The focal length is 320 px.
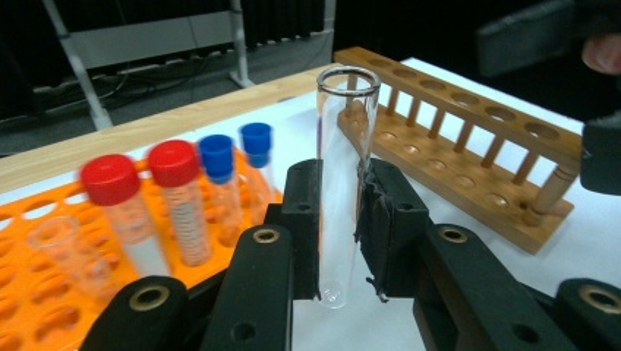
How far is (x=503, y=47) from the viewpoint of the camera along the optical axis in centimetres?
16.0

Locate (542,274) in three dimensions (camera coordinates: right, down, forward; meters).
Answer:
(0.171, 0.072, 0.233)

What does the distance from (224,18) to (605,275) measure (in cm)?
174.6

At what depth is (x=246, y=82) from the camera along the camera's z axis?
1.790 metres

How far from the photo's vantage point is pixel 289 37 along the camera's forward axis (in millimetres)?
2373

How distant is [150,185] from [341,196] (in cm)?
18.5

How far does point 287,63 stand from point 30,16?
1332 mm

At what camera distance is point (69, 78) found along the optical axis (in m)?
1.755

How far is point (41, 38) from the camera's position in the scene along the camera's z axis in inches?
62.71

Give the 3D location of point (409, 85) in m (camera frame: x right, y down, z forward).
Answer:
(0.085, -0.078, 0.273)

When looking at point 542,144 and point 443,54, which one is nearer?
point 542,144

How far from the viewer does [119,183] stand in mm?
119

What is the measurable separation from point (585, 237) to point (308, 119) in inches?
11.35

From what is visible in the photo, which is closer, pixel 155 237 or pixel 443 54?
pixel 155 237

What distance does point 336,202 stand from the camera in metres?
0.081

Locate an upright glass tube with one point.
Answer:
[344, 146]

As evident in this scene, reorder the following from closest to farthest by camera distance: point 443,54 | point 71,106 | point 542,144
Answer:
1. point 542,144
2. point 443,54
3. point 71,106

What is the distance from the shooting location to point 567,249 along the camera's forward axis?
0.821 feet
